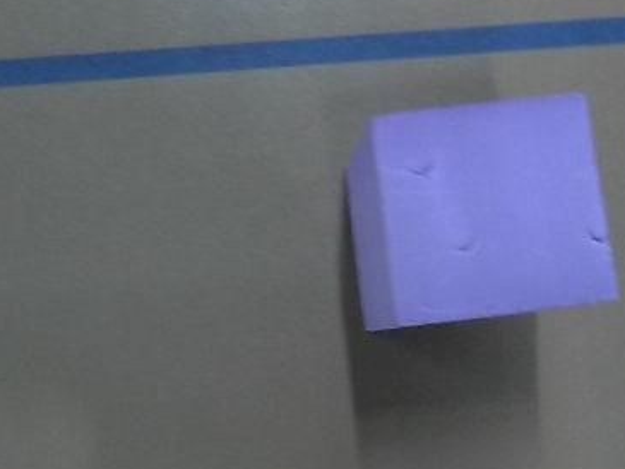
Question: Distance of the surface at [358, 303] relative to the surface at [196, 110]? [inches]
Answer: ~3.6 inches

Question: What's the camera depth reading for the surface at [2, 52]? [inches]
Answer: About 11.1 inches.

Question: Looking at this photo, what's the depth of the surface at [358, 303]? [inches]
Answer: Close to 11.0 inches.

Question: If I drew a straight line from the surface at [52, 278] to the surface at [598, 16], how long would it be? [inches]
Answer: Roughly 8.6 inches.

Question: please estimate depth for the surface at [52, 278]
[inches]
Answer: It's 10.7 inches away.

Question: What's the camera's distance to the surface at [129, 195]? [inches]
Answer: 10.9 inches or so.

